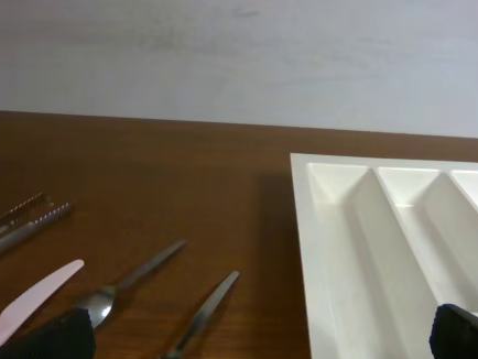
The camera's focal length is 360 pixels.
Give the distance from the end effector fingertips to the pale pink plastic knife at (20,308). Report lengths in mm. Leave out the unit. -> 267
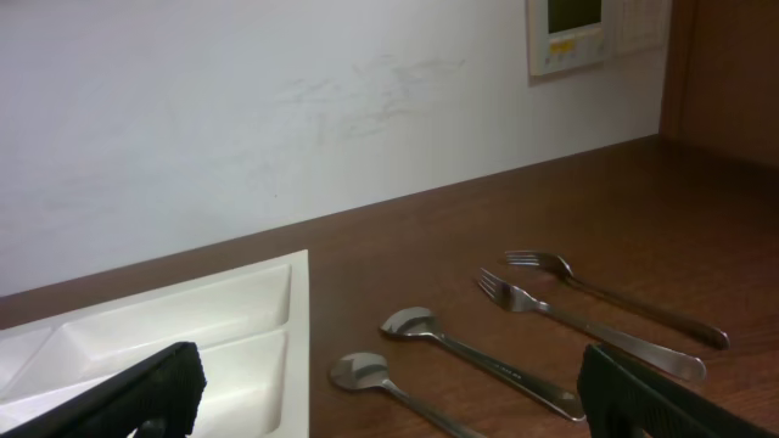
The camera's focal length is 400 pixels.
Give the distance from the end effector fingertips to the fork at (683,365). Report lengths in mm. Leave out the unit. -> 286
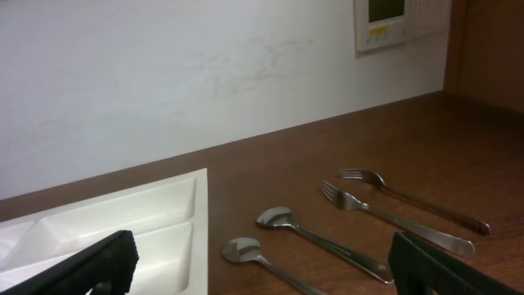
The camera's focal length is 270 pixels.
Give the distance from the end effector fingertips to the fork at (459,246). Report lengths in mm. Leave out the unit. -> 286
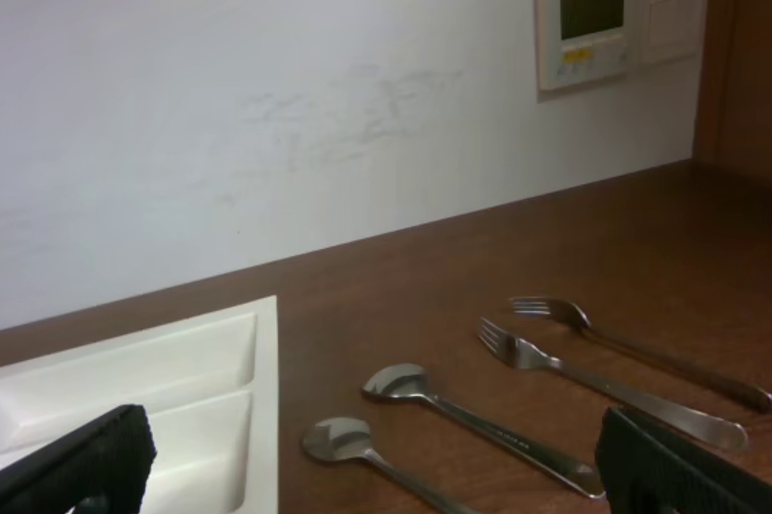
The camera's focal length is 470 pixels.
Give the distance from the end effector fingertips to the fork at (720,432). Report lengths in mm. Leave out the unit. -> 286
